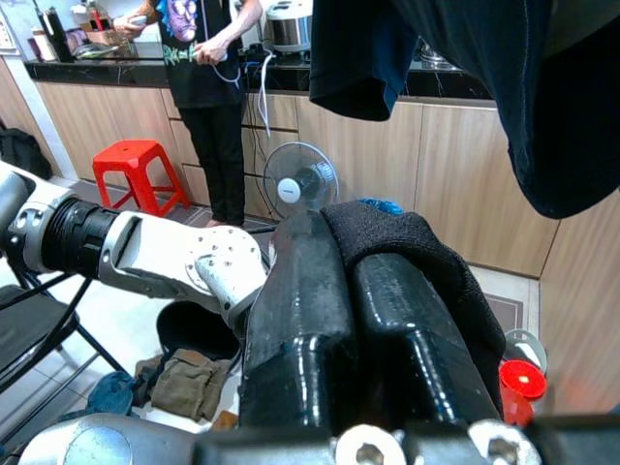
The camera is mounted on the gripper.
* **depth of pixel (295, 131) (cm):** 151.2
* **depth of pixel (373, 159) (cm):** 141.7
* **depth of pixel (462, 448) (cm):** 5.5
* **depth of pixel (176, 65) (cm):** 142.1
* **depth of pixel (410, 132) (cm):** 128.7
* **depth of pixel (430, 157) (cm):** 130.7
